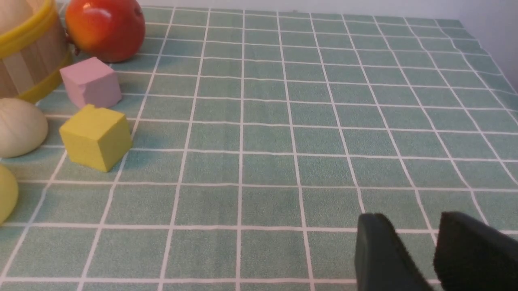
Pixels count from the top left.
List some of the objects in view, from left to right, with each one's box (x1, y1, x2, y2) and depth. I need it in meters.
- beige round object: [0, 98, 48, 158]; 0.285 m
- yellow round object: [0, 164, 19, 224]; 0.247 m
- wooden bowl: [0, 0, 73, 103]; 0.329 m
- yellow cube: [59, 104, 132, 172]; 0.270 m
- pink cube: [60, 57, 122, 109]; 0.321 m
- red apple: [65, 0, 145, 63]; 0.362 m

